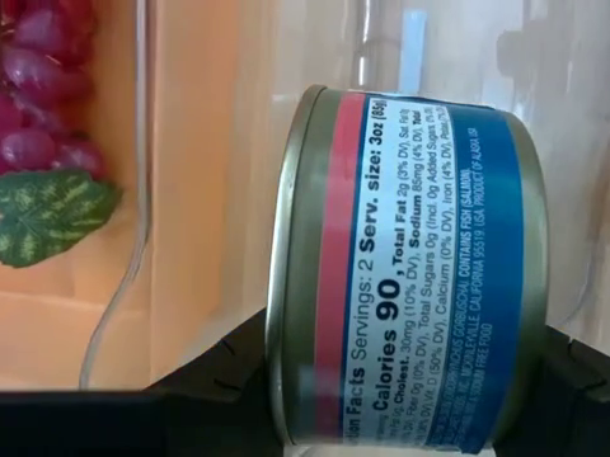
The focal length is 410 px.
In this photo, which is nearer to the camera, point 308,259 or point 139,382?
point 308,259

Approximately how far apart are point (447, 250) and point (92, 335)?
213mm

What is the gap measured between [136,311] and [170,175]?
0.235 feet

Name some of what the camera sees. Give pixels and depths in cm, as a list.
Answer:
- tuna can (413, 265): 6.2 cm

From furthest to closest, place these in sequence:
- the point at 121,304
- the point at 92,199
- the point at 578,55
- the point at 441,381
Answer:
the point at 121,304
the point at 92,199
the point at 578,55
the point at 441,381

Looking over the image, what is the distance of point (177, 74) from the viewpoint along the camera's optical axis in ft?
0.636

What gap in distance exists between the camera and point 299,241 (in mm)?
65

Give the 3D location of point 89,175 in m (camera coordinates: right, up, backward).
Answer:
(-0.089, 0.022, -0.180)

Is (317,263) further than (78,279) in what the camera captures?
No

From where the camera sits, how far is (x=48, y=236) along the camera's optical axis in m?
0.185

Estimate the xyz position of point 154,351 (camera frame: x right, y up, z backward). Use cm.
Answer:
(-7.5, -6.2, -21.4)

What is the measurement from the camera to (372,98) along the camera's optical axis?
0.263ft

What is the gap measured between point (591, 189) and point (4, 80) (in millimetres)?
239

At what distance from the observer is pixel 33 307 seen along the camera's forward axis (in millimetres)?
228

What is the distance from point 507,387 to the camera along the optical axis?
65mm

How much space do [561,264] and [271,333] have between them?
0.158 meters

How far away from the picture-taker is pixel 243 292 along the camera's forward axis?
0.204 meters

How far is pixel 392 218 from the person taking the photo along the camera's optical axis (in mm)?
64
